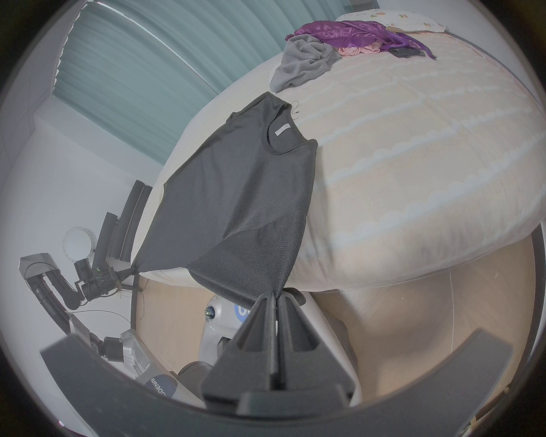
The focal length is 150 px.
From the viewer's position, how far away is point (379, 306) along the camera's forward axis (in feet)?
1.232

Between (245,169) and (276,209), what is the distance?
121mm

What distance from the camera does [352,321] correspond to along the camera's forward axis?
1.324ft

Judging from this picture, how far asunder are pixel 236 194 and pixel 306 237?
0.147 meters

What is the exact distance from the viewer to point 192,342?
744 millimetres

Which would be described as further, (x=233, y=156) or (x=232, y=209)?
(x=233, y=156)

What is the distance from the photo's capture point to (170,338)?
34.47 inches

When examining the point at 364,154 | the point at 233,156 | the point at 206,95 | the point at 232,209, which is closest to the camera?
the point at 364,154

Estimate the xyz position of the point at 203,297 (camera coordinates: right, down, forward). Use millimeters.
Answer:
(-453, 516, 840)

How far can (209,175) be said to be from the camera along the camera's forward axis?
352 mm

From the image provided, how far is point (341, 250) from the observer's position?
0.145 metres

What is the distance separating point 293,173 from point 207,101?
192.4 centimetres

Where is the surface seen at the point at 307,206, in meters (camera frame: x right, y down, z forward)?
(0.042, -0.014, 0.173)

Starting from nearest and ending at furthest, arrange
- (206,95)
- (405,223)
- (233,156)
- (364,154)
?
(405,223) → (364,154) → (233,156) → (206,95)

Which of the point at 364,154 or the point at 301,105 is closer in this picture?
the point at 364,154

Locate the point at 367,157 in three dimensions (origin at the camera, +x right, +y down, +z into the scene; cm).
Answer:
(11.8, -7.5, 15.6)

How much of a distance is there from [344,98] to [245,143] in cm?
22.4

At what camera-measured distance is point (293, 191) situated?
0.615 feet

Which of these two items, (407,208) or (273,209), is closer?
(407,208)

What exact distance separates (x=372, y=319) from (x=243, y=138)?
2.173ft

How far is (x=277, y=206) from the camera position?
0.195 meters

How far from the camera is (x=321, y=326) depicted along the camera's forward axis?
0.929ft

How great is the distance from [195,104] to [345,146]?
6.659ft
